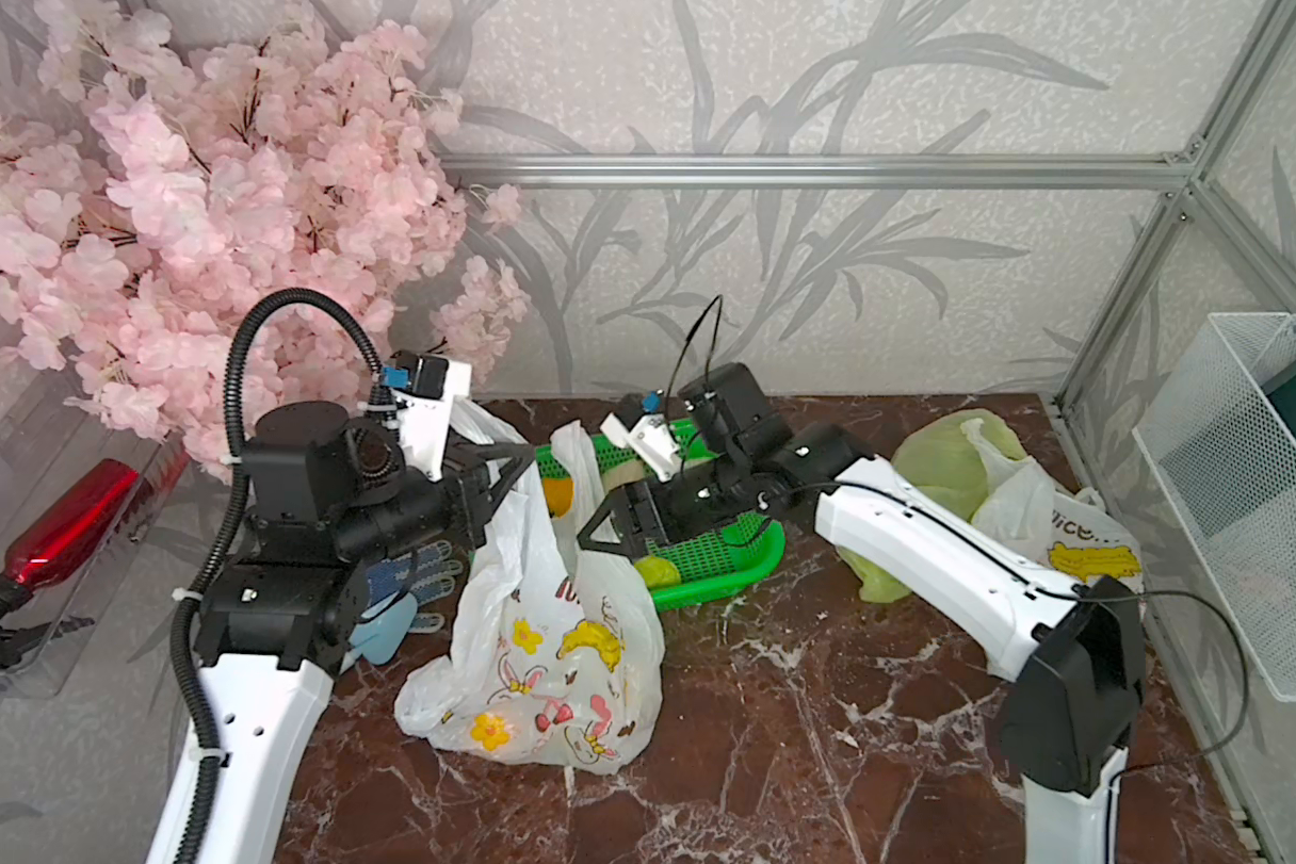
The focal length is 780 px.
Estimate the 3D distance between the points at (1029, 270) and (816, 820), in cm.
79.2
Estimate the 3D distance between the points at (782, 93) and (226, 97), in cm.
58.5
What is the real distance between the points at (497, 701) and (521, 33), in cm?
71.1
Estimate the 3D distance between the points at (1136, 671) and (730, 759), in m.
0.468
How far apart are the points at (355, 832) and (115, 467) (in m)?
0.441
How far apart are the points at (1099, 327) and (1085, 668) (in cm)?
83.7
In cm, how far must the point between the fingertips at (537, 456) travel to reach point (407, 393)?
13.5
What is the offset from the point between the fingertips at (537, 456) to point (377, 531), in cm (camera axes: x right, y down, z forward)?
-9.6, 5.4, -11.1
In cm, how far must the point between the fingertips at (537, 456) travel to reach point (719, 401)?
16.1
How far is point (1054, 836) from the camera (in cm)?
59.0
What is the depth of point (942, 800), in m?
0.851
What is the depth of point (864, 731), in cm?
89.7
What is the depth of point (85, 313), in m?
0.551
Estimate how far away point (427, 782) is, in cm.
85.9
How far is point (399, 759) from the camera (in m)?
0.878
